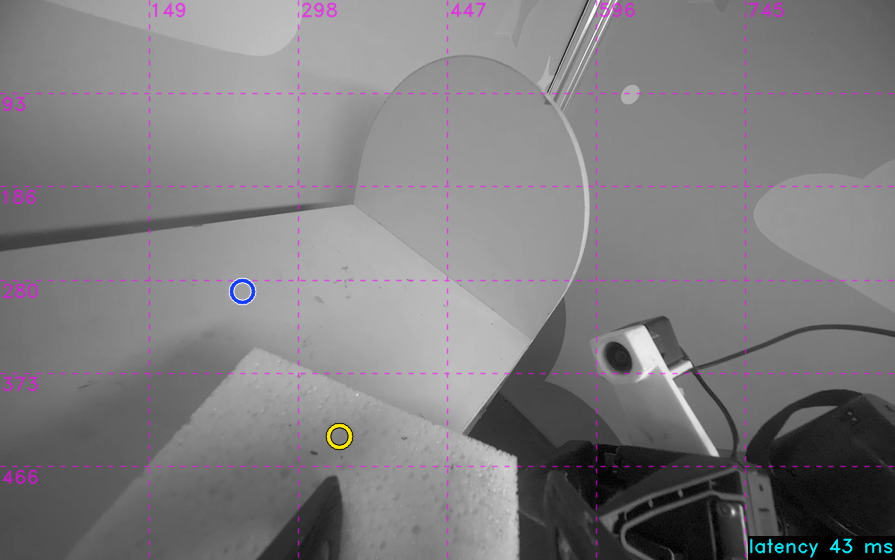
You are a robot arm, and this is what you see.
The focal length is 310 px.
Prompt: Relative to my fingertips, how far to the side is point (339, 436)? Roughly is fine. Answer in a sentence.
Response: The lateral shift required before the jaws line up with point (339, 436) is 0.03 metres left.

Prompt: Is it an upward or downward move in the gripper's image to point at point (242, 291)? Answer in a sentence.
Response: The gripper, to aim squarely at point (242, 291), must move in the image up.

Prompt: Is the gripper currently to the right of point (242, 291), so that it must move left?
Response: Yes.

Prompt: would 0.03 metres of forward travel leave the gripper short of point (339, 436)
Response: No.

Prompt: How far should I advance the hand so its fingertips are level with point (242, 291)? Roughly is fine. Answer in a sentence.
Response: In the pointing direction, the distance still to close between the jaws and point (242, 291) is 0.10 metres.

